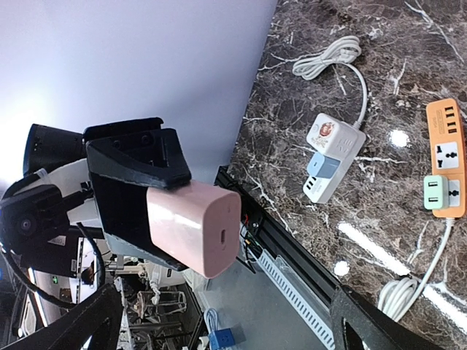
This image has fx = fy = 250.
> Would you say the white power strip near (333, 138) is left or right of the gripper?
Easy: right.
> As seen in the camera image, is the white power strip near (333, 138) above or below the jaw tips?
The white power strip near (333, 138) appears above the jaw tips in the camera image.
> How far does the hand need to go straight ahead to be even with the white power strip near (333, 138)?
Roughly 28.3 cm.
